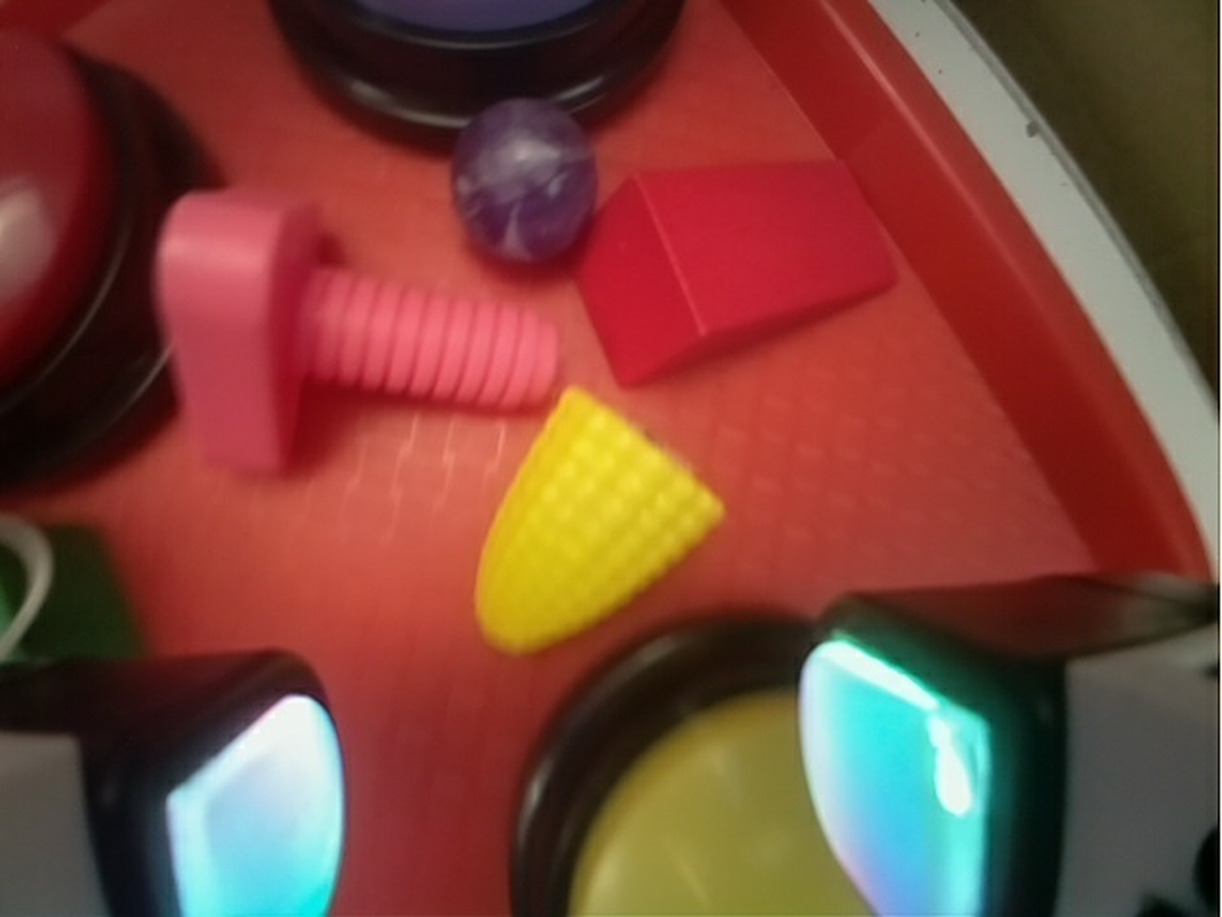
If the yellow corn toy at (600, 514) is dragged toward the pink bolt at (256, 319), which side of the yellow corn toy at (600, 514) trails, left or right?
right
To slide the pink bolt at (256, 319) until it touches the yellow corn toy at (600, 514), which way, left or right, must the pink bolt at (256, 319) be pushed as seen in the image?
right
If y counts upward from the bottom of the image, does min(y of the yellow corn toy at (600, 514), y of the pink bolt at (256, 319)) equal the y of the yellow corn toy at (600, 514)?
yes
